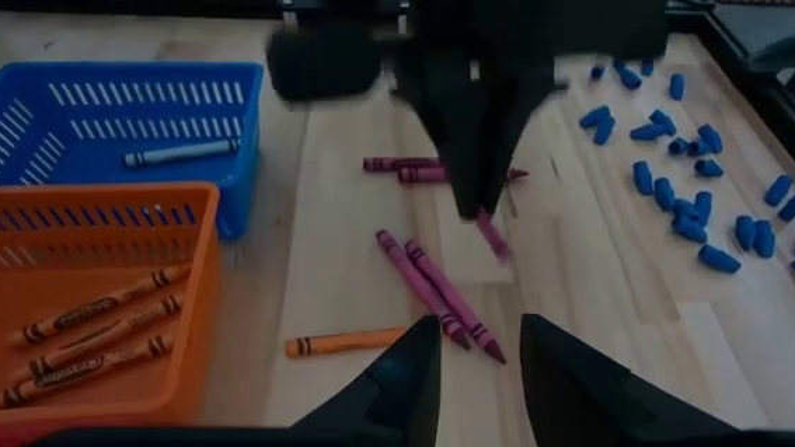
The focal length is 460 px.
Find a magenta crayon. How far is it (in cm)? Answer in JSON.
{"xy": [477, 329], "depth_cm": 24.9}
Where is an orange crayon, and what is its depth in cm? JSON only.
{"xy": [159, 279], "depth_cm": 24.7}
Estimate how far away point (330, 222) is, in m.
0.294
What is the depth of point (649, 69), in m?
0.424
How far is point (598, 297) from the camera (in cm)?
27.3
